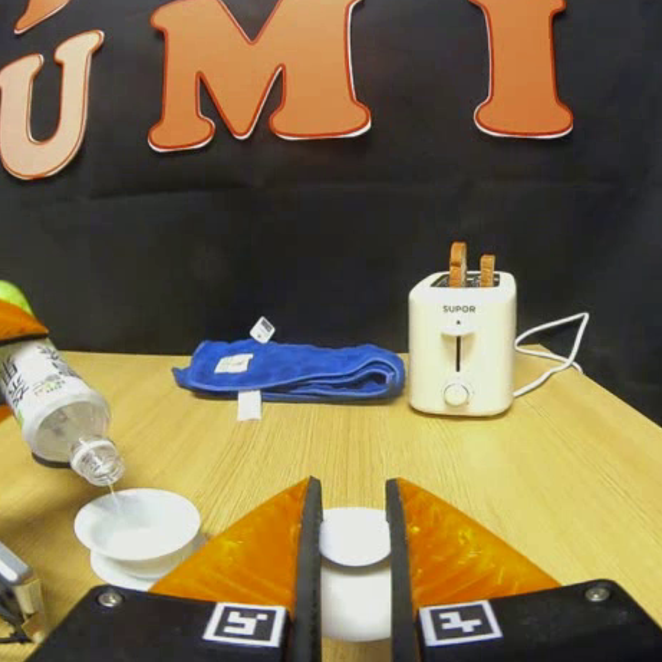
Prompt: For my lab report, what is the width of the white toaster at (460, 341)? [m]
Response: I'd put it at 0.114 m.

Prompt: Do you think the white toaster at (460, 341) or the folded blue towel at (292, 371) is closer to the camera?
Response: The nearer one is the white toaster.

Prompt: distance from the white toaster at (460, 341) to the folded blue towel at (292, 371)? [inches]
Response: They're about 9.6 in apart.

